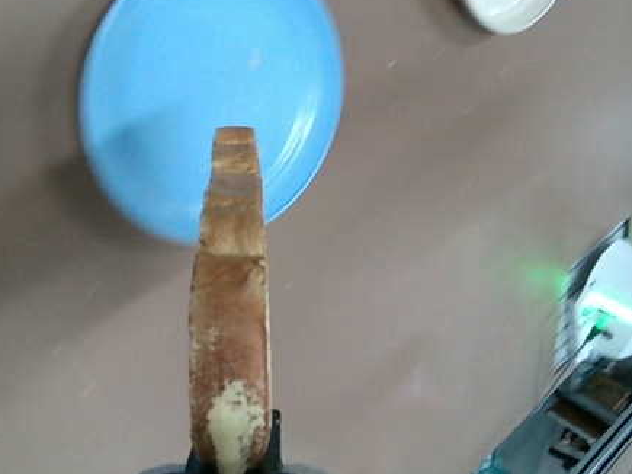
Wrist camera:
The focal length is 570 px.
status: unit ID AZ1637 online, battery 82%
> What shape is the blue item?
The blue item is round.
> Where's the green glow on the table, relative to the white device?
next to the white device
> What's the distance to pixel (286, 67) from the camera position (metres)? No need to be exact.
I'd say 0.41 m.
> The bare blue plate @ (170, 64) — depth (metres)? No need to be exact.
That's 0.36 m.
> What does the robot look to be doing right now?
It looks to be holding a piece of bread, perhaps to put it on a plate.
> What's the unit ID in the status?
AZ1637
